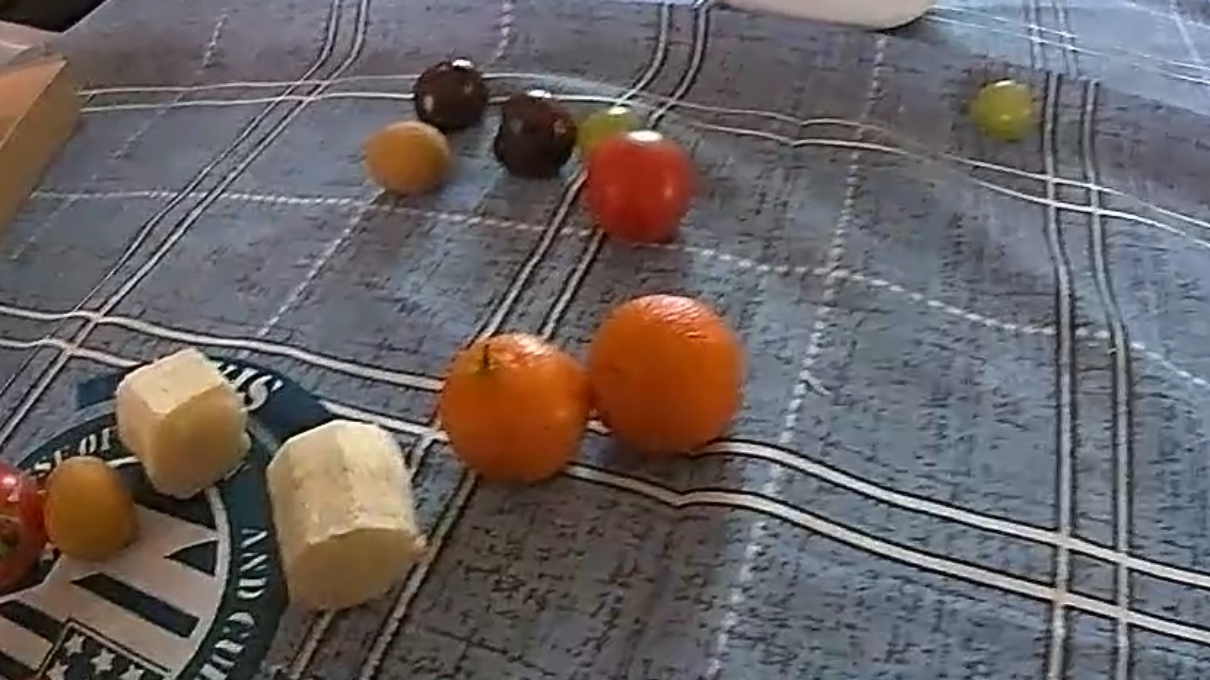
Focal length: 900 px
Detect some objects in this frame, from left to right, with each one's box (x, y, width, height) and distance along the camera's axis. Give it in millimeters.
peeled banana piece: [115, 349, 136, 149]; 199 mm
peeled banana piece: [266, 420, 159, 190]; 179 mm
dark purple grape: [413, 58, 77, 75]; 304 mm
dark purple grape: [493, 90, 84, 88]; 277 mm
red tomato: [584, 131, 111, 111]; 250 mm
green grape: [969, 80, 69, 62]; 287 mm

